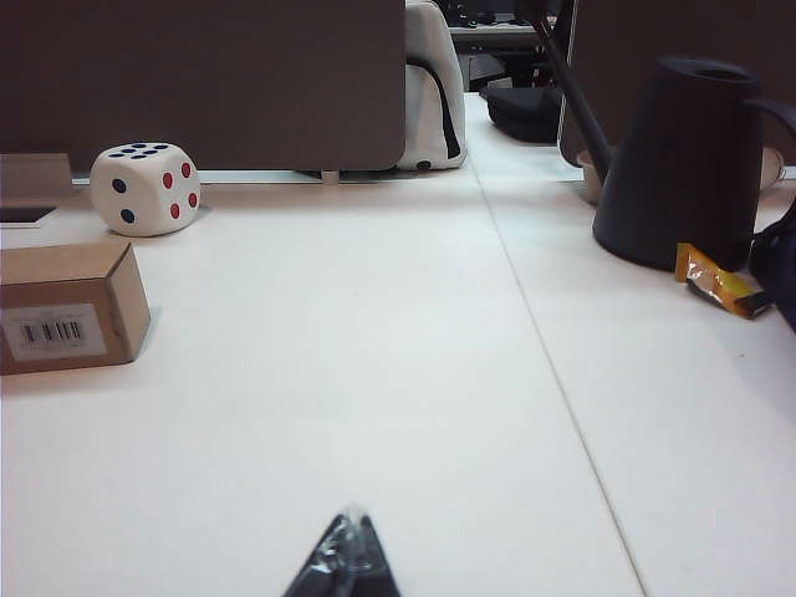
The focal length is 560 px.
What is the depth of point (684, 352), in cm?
41.2
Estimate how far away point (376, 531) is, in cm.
27.7
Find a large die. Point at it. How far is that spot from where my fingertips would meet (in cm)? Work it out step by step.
Where the fingertips would meet: pixel (352, 517), depth ≈ 9.6 cm
Large die: pixel (144, 183), depth ≈ 57.2 cm
Ahead = object depth − fingertip depth = 57.2 − 9.6 = 47.6 cm
Right of the fingertips ≈ -25.3 cm
Down from the fingertips ≈ -15.1 cm
Distance = √(ahead² + right² + down²) = √(47.6² + (-25.3)² + (-15.1)²) = 56.0 cm
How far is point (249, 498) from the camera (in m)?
0.29
